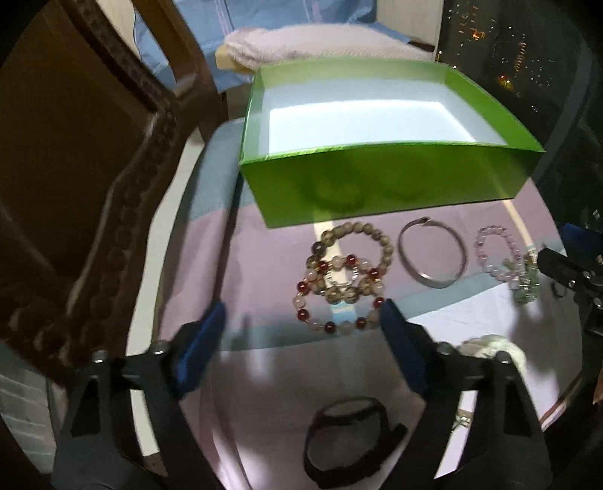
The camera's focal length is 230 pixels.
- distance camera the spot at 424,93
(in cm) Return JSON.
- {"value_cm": 25.9}
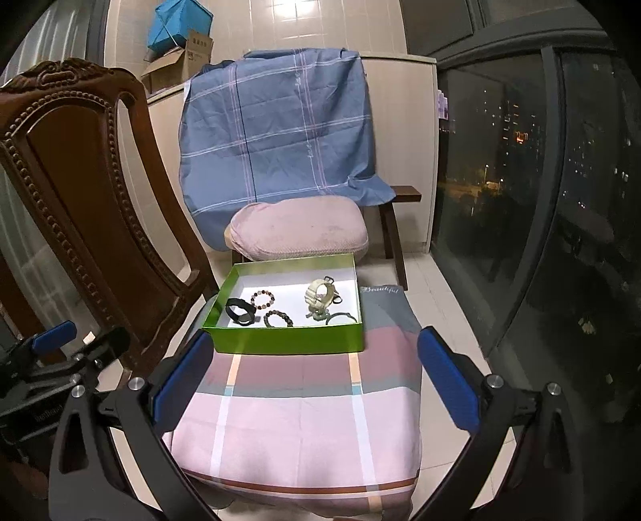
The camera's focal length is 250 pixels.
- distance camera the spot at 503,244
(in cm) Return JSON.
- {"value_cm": 68.4}
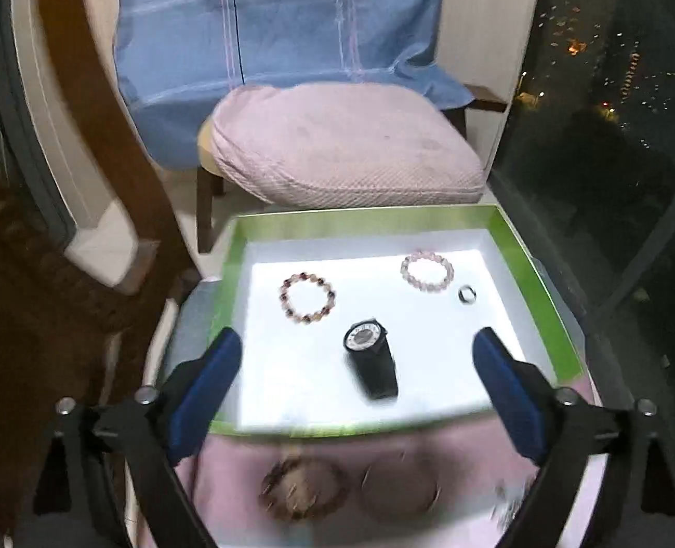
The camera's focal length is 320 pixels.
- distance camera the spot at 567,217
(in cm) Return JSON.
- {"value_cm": 78.4}
